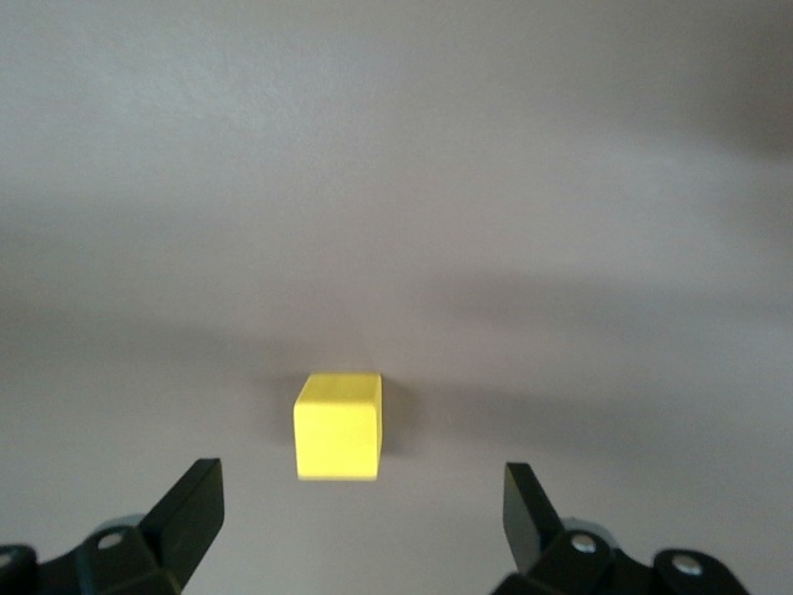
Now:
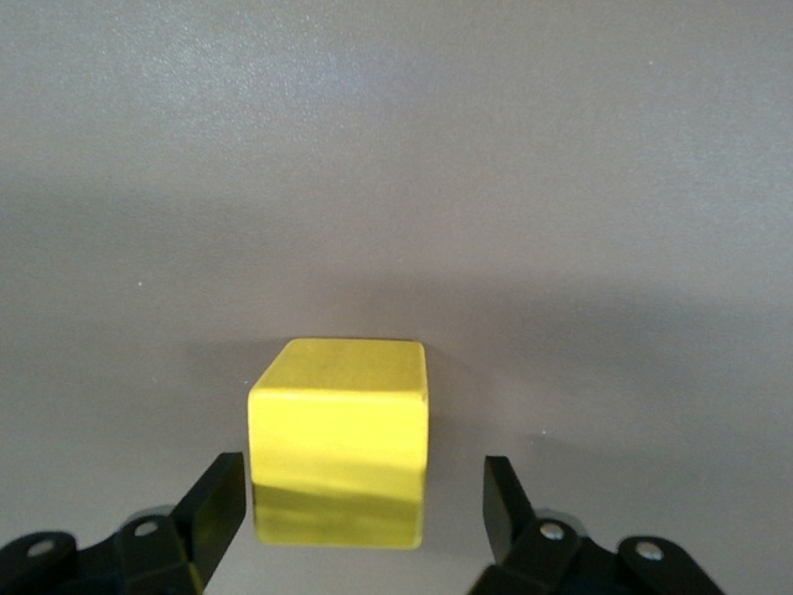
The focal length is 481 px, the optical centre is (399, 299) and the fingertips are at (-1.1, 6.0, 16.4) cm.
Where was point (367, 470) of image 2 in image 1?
[350, 442]
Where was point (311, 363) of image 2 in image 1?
[322, 388]
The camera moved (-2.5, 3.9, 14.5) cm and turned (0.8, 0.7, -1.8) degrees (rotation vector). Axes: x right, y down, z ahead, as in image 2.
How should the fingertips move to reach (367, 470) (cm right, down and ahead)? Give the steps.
Match in image 1: (350, 442)
Lens distortion: small, but there's too little parallax to triangulate reliably
Depth ≈ 13.3 cm
Right of the camera = (x - centre x) * depth / focal length = (367 - 399) * 13.3 / 481 = -0.9 cm
Down from the camera = (y - centre y) * depth / focal length = (470 - 299) * 13.3 / 481 = 4.7 cm
From the fingertips = (right, down, depth) - fingertips = (-0.9, 4.7, 13.3) - (-1.1, 6.0, 16.4) = (0.2, -1.3, -3.1) cm
Is that point where the fingertips would close? maybe
